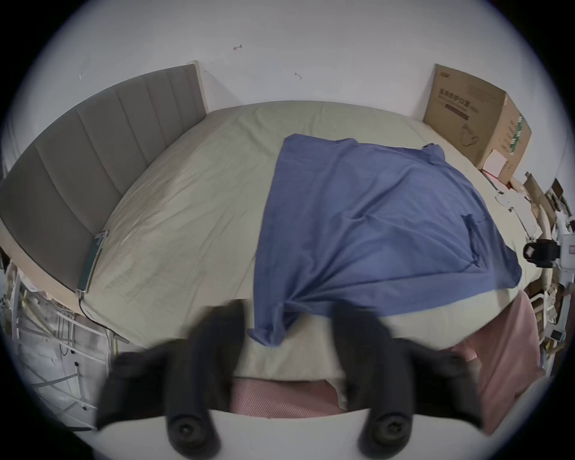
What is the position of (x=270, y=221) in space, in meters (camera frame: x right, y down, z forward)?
(-0.028, -0.015, 0.271)

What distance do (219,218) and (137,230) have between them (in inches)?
8.02

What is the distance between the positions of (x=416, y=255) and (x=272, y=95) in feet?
3.591

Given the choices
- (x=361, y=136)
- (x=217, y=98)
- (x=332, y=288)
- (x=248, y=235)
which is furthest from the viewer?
(x=217, y=98)

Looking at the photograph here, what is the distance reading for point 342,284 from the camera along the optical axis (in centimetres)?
19.4

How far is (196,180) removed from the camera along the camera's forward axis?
35.5 centimetres

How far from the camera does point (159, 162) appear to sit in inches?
17.90

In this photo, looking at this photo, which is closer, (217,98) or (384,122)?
(384,122)

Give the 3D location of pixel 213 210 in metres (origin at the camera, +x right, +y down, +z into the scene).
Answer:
(-0.137, -0.038, 0.293)

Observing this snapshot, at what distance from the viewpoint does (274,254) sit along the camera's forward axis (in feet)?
0.770

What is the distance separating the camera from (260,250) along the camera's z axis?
0.787 feet

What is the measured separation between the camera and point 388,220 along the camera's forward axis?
256mm

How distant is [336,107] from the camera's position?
0.723 meters

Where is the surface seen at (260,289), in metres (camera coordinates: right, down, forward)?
(-0.034, 0.074, 0.204)

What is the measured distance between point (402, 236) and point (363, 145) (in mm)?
323

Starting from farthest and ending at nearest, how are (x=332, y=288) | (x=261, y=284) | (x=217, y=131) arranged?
(x=217, y=131) → (x=261, y=284) → (x=332, y=288)

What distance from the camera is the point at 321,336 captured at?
0.562ft

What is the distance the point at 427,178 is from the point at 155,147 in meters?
0.921

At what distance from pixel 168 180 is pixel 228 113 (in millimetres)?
609

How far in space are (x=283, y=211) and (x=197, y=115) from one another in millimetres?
899

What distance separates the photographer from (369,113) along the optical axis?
2.308 ft

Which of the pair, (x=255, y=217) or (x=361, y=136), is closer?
(x=255, y=217)

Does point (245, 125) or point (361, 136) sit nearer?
point (361, 136)
